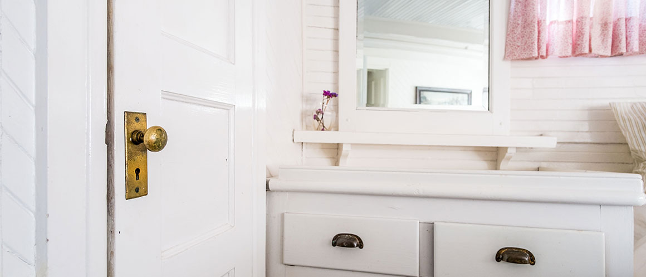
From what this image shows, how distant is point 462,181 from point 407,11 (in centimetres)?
89

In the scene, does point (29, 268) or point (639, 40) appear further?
point (639, 40)

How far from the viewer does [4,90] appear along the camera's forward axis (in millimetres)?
375

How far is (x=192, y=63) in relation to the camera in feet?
2.22

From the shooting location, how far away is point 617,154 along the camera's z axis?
144 cm

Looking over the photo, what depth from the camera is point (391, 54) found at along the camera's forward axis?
1.50 m

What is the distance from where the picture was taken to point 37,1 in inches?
15.6

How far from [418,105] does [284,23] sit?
711 mm

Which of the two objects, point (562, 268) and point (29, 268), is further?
point (562, 268)

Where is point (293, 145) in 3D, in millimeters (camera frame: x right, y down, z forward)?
(-130, 29, 1420)

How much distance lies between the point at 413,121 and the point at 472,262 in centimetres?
71

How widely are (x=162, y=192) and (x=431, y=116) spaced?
1.22 m

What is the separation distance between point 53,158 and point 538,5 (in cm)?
177

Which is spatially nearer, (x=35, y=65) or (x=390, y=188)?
(x=35, y=65)

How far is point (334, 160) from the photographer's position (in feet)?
5.07

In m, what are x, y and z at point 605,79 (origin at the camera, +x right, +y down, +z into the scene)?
(1.25, -0.26, 1.44)

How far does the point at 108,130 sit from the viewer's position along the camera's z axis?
48 cm

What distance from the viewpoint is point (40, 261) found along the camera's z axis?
1.32 ft

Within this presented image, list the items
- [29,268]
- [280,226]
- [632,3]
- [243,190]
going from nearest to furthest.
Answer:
[29,268] → [243,190] → [280,226] → [632,3]

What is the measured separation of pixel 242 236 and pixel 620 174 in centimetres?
109

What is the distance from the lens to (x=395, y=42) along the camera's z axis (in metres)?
1.51

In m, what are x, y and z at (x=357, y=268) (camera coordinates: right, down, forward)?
(0.11, 0.40, 1.00)

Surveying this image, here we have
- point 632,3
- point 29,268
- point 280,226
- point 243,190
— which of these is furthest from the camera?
point 632,3
